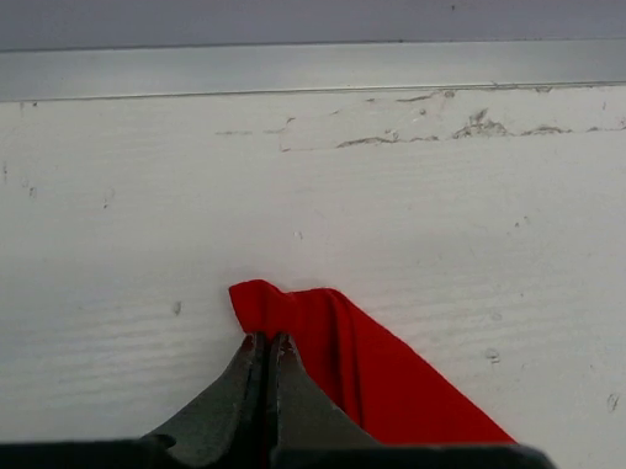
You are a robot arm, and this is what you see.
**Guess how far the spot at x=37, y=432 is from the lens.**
roughly 140 millimetres

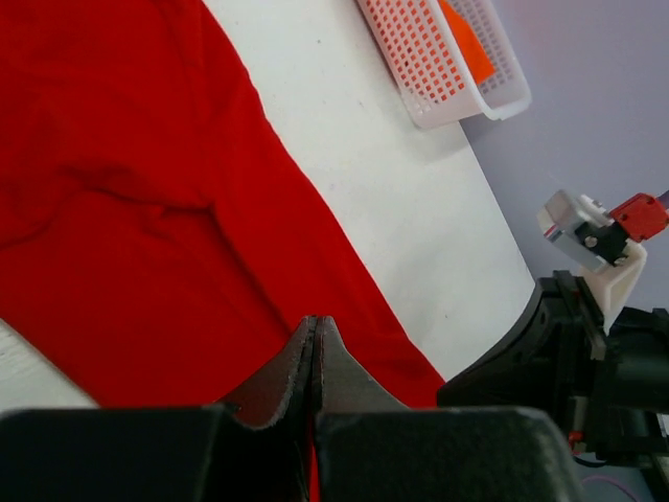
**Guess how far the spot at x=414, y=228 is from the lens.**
roughly 487 millimetres

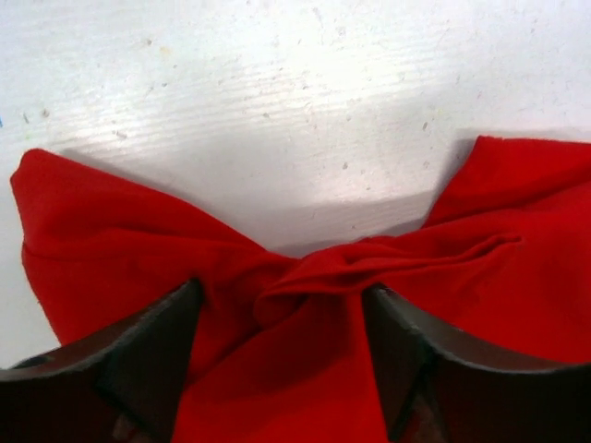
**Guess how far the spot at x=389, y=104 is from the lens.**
roughly 170 millimetres

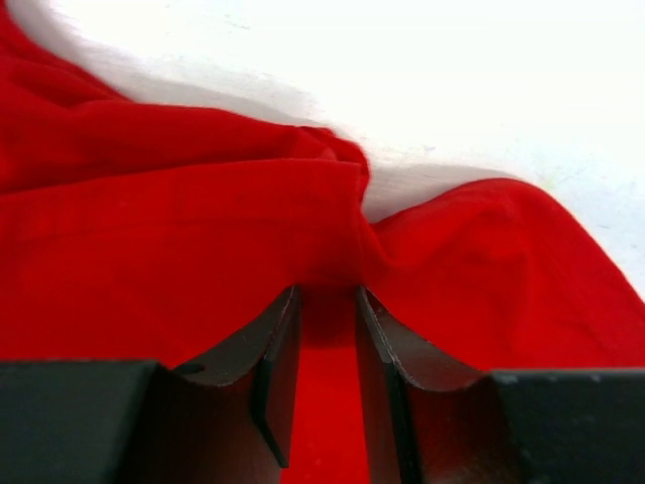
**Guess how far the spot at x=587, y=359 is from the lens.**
roughly 220 millimetres

